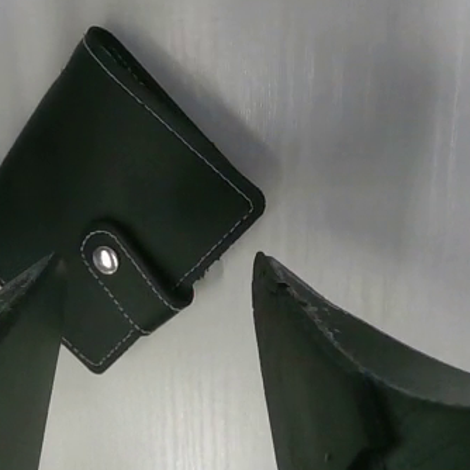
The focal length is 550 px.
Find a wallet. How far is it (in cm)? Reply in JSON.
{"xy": [109, 183], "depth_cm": 18.0}
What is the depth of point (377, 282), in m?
0.161
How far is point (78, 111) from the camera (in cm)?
17.8
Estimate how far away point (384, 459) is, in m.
0.060
